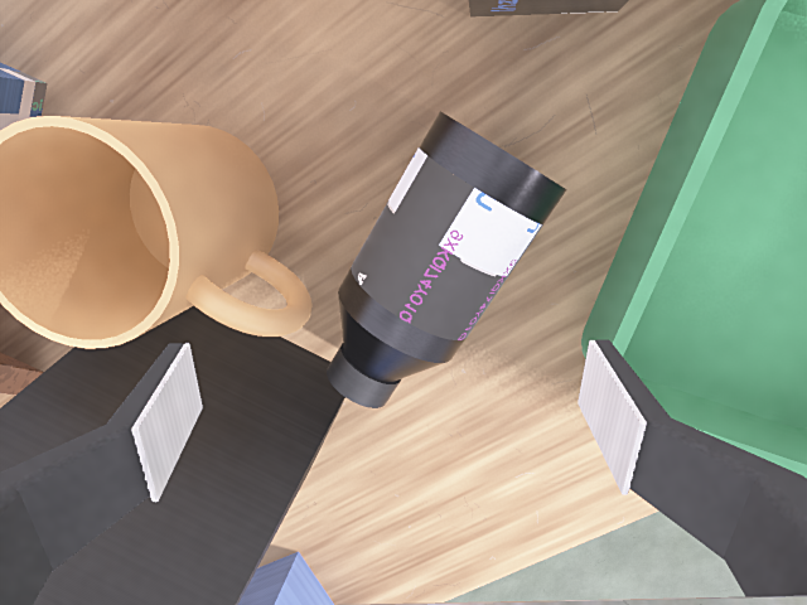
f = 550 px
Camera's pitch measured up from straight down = 18 deg
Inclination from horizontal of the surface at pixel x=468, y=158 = 20 deg
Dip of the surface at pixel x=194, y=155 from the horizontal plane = 90 deg
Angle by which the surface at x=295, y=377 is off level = 70 deg
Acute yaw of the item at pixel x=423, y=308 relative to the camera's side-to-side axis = 60 deg
